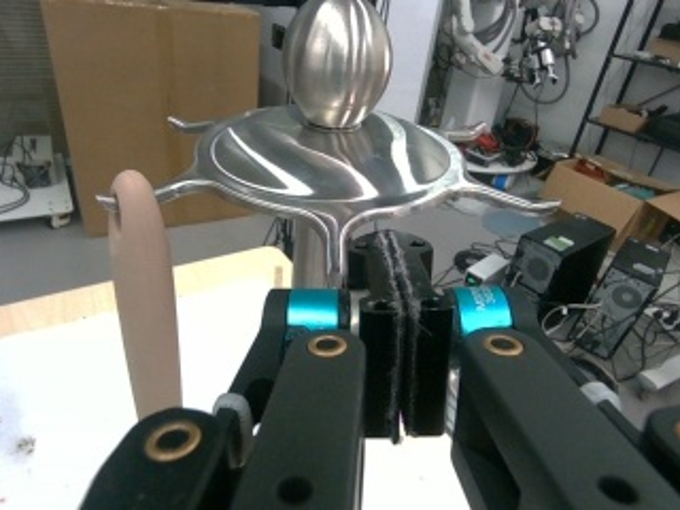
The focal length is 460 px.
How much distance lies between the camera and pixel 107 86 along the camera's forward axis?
5.435ft

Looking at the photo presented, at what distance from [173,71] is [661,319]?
209.7cm

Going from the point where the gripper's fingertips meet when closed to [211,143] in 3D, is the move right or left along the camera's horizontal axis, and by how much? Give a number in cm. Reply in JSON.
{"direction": "left", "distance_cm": 4.7}

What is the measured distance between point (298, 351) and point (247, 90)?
1995 mm

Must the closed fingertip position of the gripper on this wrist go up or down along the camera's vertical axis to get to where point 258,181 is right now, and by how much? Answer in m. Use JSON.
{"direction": "up", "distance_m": 0.026}

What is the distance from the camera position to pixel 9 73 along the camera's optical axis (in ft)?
6.911

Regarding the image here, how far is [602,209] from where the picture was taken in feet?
7.265

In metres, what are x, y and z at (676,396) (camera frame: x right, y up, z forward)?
(1.093, -0.460, 1.494)

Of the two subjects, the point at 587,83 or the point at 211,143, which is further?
the point at 587,83

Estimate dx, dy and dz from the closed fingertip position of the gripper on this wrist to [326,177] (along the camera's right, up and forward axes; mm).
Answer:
(-12, 25, 1)

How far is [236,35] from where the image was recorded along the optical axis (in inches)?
69.42

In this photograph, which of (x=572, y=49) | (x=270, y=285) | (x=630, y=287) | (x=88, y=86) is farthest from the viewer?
(x=572, y=49)

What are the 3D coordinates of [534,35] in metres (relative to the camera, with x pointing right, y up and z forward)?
(1.088, 1.233, 2.573)

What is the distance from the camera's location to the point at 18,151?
203.2 cm

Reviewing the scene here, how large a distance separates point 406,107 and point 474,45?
513mm

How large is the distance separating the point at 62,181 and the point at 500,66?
227.2cm

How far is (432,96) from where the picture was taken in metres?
2.911

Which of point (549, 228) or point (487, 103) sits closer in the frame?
point (549, 228)

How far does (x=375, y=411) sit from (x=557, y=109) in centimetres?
336.2

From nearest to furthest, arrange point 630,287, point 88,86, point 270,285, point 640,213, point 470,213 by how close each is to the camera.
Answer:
point 270,285, point 630,287, point 88,86, point 640,213, point 470,213

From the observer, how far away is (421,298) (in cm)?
8.7

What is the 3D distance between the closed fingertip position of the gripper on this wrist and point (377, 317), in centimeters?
2.9

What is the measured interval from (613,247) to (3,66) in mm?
2875

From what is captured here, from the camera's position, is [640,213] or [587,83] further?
[587,83]

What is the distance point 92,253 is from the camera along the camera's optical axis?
178.8 centimetres

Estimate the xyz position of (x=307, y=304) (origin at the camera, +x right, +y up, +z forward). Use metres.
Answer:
(-0.006, -0.010, 0.089)

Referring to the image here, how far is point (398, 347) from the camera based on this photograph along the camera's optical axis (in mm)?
85
